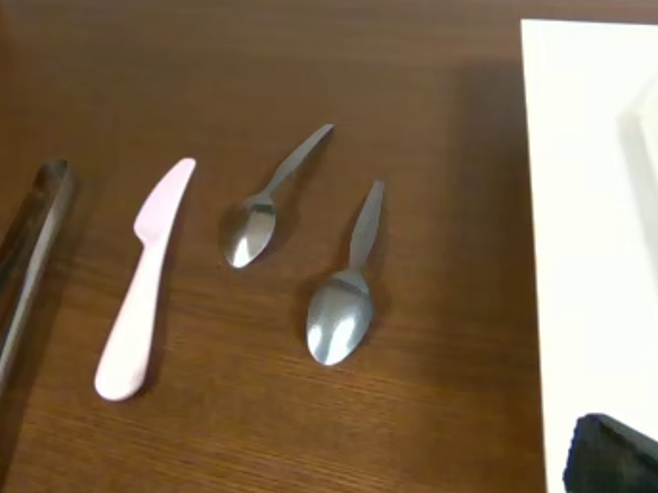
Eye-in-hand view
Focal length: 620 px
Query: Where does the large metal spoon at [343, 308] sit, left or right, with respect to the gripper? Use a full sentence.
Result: To line up with the large metal spoon at [343, 308], the gripper must shift right.
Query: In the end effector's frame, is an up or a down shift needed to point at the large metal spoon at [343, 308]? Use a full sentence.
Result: In the gripper's frame, the vertical direction toward the large metal spoon at [343, 308] is down.
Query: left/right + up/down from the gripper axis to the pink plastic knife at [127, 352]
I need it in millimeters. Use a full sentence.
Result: To line the gripper up with the pink plastic knife at [127, 352] in its own frame, it should move 67 mm left and 97 mm down.
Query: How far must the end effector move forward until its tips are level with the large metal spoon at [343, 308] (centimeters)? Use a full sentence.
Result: The along-axis distance from the fingertips to the large metal spoon at [343, 308] works out to 16.1 cm.
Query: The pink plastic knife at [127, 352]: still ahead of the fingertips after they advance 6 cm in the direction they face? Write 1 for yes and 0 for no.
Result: 1
